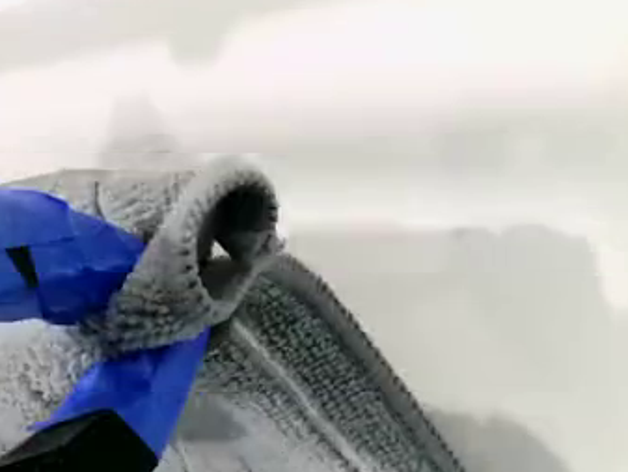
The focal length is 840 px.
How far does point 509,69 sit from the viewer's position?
6.09 inches

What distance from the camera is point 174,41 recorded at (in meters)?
0.205

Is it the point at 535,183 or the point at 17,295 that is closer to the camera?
the point at 17,295

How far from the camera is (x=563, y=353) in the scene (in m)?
0.151

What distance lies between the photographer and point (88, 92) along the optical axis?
0.738 ft

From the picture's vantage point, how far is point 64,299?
4.24 inches

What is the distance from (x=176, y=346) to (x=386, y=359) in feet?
0.194

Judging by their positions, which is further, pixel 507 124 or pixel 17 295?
pixel 507 124

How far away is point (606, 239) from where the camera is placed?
145mm

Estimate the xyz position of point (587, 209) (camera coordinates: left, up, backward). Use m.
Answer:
(-0.047, 0.005, -0.147)

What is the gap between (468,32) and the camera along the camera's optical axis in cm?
15.9

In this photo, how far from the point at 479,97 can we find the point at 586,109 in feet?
0.065

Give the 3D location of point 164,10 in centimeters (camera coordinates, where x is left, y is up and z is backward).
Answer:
(3.7, 5.6, -20.7)

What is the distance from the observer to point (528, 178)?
15.3 cm

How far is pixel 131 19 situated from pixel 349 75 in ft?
0.232

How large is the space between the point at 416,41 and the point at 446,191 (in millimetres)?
30

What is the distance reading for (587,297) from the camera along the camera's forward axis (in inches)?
5.82

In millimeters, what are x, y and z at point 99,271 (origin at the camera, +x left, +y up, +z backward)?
(29, -5, -112)

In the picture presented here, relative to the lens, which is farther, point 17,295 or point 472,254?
point 472,254

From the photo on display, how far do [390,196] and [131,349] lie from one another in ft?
0.224

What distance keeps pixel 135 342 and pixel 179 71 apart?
0.329 feet
